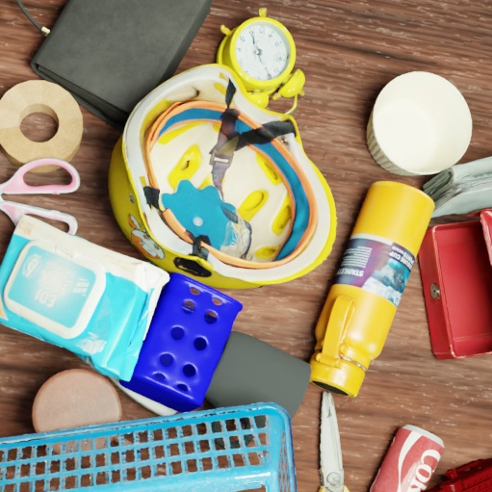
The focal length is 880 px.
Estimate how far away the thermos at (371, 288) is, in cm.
96.6
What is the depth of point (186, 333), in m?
0.861
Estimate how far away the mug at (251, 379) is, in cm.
93.5
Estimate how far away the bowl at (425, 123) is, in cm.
100.0
